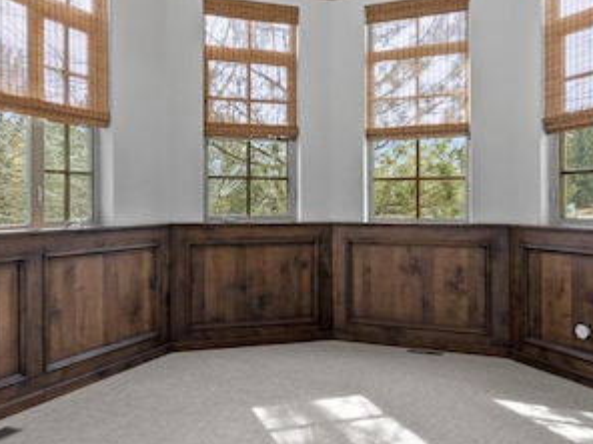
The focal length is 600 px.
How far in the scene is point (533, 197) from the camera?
447 centimetres

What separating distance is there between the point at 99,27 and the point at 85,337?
6.82ft

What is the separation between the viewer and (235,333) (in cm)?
486

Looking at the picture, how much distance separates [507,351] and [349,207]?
164cm

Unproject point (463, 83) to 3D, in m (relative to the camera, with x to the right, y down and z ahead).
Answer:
(1.30, -1.10, 4.78)

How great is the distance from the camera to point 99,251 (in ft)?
13.0

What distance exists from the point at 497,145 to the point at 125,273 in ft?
9.63

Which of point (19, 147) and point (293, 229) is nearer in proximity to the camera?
point (19, 147)

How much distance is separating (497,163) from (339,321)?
179cm

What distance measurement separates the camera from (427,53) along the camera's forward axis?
4.87 m

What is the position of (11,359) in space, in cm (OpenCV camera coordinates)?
(-160, 76, 329)

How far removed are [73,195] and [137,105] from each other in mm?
874

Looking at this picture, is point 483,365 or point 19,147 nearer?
point 19,147

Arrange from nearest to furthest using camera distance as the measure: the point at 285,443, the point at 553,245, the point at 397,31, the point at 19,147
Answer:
the point at 285,443 < the point at 19,147 < the point at 553,245 < the point at 397,31

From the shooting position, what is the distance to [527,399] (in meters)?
3.65

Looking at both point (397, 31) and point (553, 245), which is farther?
point (397, 31)

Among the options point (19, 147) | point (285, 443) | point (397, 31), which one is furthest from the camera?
point (397, 31)

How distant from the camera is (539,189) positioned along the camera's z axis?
4.43 metres

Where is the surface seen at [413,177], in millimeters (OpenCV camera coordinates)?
(953, -377, 5013)

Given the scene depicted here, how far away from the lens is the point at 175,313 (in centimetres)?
469

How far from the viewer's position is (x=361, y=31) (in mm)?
5059

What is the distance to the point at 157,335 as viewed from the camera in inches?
179

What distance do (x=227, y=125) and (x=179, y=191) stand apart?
664mm
